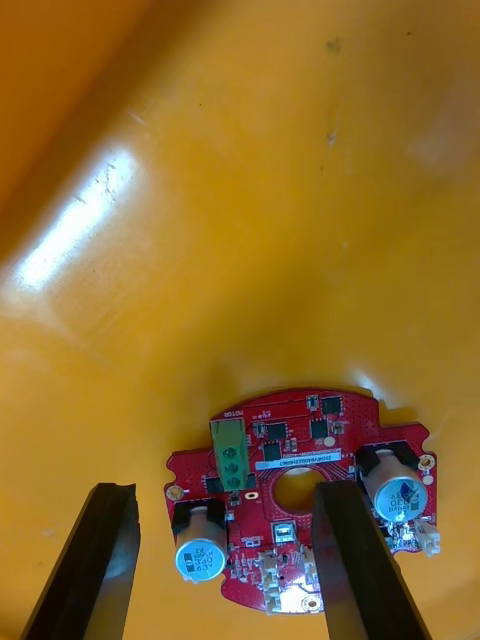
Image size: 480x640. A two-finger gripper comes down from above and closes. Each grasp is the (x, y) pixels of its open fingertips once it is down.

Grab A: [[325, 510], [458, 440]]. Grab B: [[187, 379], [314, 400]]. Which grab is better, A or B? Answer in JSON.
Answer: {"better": "A", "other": "misses"}

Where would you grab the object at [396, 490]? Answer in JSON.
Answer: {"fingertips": [[333, 501], [445, 443]]}

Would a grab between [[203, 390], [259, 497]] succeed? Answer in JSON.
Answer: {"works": true}

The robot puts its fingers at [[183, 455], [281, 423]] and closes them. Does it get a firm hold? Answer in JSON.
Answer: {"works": true}

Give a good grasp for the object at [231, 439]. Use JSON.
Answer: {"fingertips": [[184, 461], [284, 429]]}

